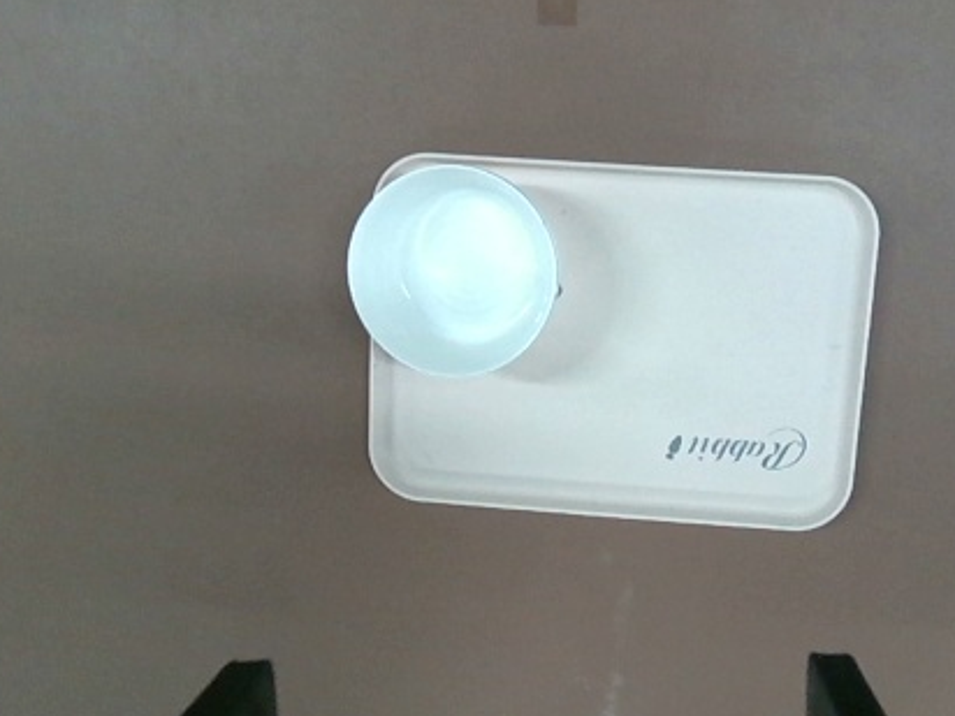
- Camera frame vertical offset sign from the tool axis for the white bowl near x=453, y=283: Up.
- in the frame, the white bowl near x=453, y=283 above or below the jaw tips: Above.
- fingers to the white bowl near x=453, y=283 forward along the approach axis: 38.7 cm.
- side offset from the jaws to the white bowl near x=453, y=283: Left 8.1 cm.
